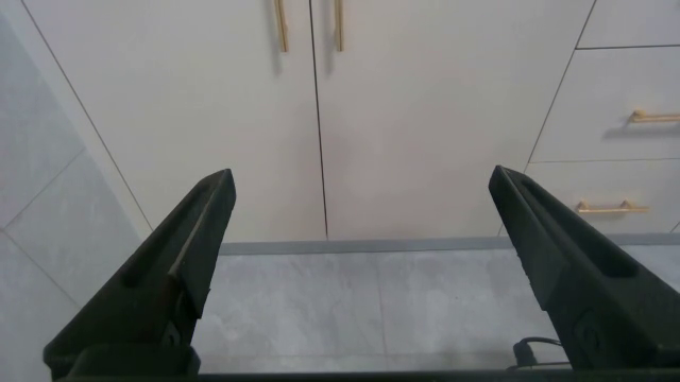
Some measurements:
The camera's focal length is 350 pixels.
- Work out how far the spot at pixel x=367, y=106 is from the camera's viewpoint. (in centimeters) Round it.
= 60
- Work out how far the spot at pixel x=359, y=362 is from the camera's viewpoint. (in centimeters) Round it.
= 75
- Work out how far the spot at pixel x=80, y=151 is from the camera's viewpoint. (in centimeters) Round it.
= 61
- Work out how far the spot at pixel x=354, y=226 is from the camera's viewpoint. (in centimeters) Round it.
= 82
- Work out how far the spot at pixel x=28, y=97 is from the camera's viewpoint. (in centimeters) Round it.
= 51
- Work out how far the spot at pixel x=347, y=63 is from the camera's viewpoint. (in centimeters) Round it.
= 55
